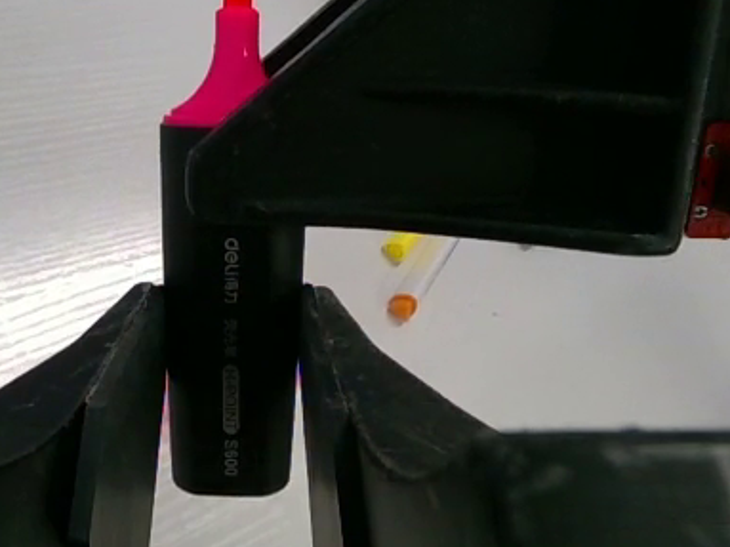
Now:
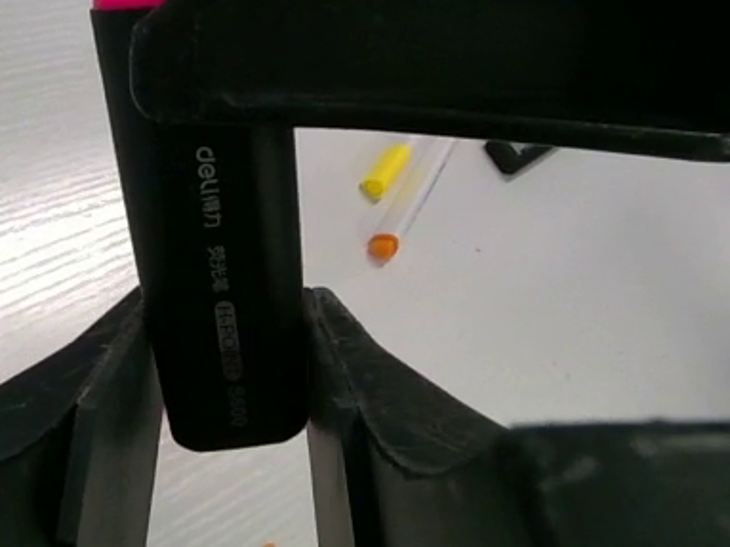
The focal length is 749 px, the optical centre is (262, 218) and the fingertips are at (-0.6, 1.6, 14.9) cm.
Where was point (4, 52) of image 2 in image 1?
[60, 115]
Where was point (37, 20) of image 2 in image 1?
[90, 87]
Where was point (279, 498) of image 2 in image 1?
[296, 539]
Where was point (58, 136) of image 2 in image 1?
[105, 191]
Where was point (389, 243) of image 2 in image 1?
[408, 303]
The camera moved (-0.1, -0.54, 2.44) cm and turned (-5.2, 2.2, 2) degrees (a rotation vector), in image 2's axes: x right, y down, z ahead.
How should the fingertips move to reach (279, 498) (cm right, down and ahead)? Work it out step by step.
Match in image 1: (296, 539)
Lens distortion: small
With the camera's turn undone = (296, 539) rotated by (5.2, -2.2, -2) degrees = (276, 460)
Shift in y = 460 − 498 = -38 px
Pixels from centre = 460 − 218 = 242 px
Depth = (focal length × move down − pixels from centre × move ahead) ÷ shift = (749 × (-0.54) − 242 × 2.44) ÷ (-38) = (-404.46 − 590.48) ÷ (-38) = -994.94 ÷ (-38) = 26.2 cm
Right of the camera = (x − centre x) × depth ÷ focal length = (279 − 262) × 26.2 ÷ 749 = 0.6 cm
Down from the camera = (y − centre y) × depth ÷ focal length = (498 − 218) × 26.2 ÷ 749 = 9.8 cm
Offset = (right, down, depth) − fingertips = (0.6, 9.8, 26.2) − (-0.6, 1.6, 14.9) = (1.2, 8.2, 11.3) cm
If I closed now, would that point be between the fingertips? no
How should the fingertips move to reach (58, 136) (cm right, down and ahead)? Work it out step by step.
Match in image 1: (105, 191)
Lens distortion: small
With the camera's turn undone = (105, 191) rotated by (5.2, -2.2, -2) degrees = (71, 128)
Shift in x = 71 − 58 = 13 px
Pixels from centre = 71 − 262 = -191 px
Depth = (focal length × move right − pixels from centre × move ahead) ÷ shift = (749 × (-0.1) − (-191) × 2.44) ÷ 13 = (-74.9 − (-466.04)) ÷ 13 = 391.14 ÷ 13 = 30.1 cm
Right of the camera = (x − centre x) × depth ÷ focal length = (58 − 262) × 30.1 ÷ 749 = -8.2 cm
Down from the camera = (y − centre y) × depth ÷ focal length = (136 − 218) × 30.1 ÷ 749 = -3.3 cm
Offset = (right, down, depth) − fingertips = (-8.2, -3.3, 30.1) − (-0.6, 1.6, 14.9) = (-7.6, -4.9, 15.2) cm
If I closed now, would that point be between the fingertips? no
